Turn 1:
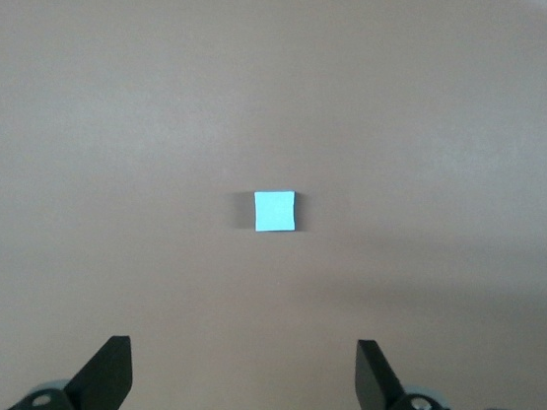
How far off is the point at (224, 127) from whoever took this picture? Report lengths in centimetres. ~63.6 cm
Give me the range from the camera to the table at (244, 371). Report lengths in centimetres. ~66.4 cm
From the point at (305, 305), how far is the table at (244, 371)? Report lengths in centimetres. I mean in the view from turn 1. ~16.0 cm
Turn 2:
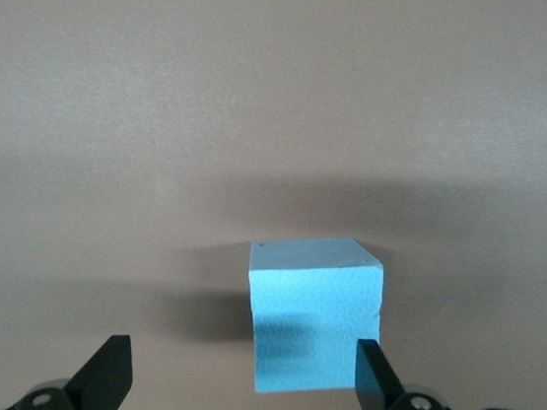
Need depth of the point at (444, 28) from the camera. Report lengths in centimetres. ~21.5 cm
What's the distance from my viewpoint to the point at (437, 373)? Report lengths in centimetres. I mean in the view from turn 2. ~23.7 cm
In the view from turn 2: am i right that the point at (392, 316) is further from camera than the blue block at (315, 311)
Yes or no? Yes
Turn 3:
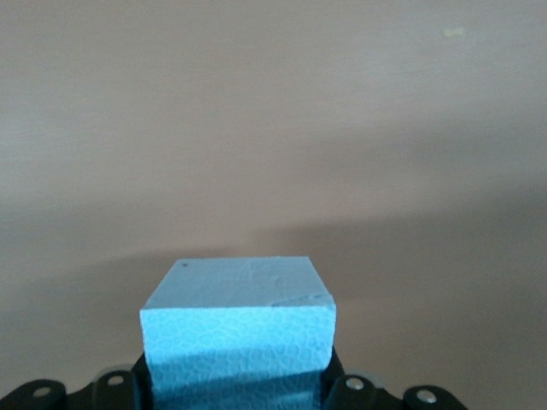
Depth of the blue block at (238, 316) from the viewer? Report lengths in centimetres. ~11.3 cm
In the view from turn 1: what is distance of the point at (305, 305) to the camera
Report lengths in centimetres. ~65.6 cm
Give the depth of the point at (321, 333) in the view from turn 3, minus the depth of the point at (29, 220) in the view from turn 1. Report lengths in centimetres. -52.9 cm
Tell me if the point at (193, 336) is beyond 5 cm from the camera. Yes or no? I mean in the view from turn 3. Yes
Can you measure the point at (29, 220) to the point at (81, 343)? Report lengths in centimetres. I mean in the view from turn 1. ~23.2 cm
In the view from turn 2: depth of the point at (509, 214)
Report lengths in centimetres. ~22.8 cm
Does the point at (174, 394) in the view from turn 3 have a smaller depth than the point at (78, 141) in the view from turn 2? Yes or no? Yes
